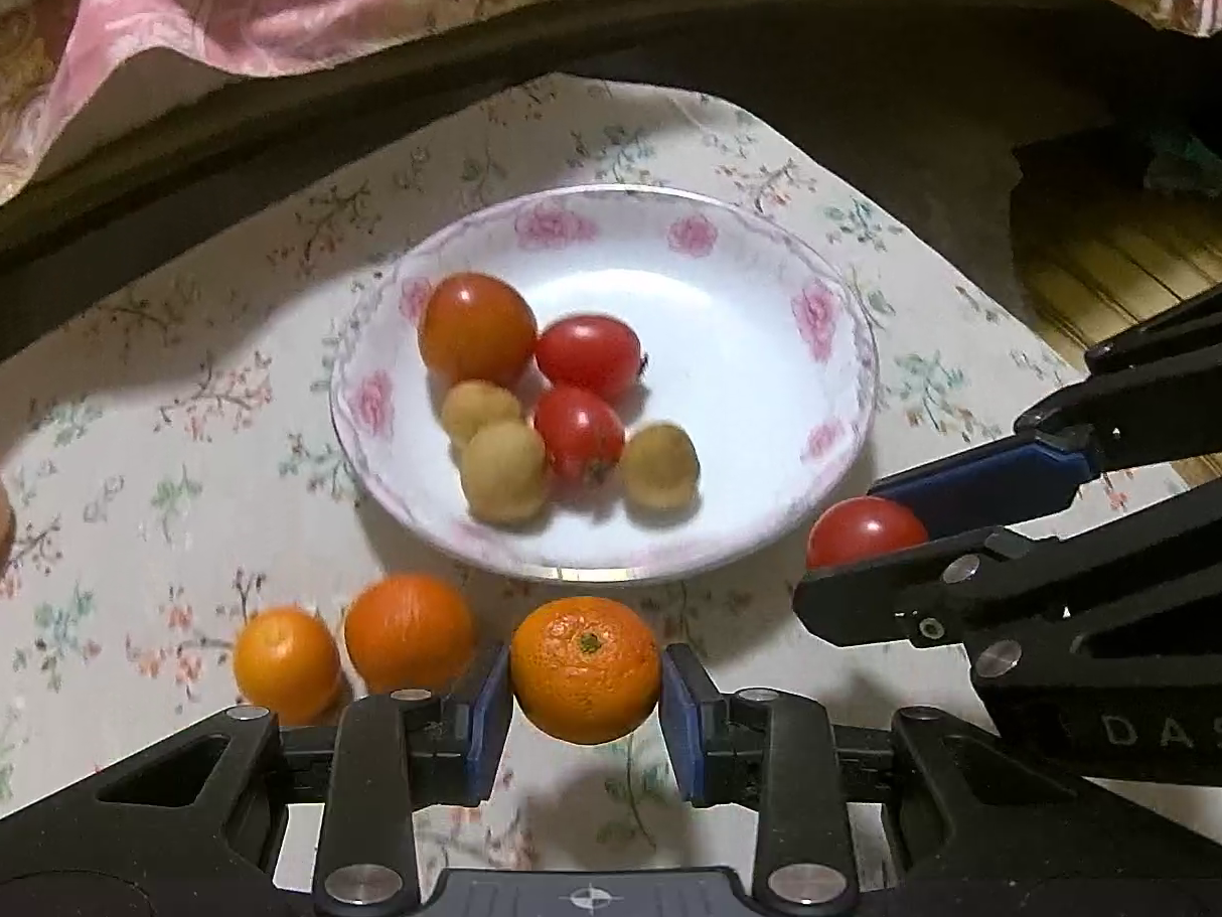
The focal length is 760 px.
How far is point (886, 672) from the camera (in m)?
0.206
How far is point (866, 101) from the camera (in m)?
0.477
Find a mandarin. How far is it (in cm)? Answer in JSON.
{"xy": [585, 669], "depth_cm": 14.6}
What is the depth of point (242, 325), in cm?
31.1
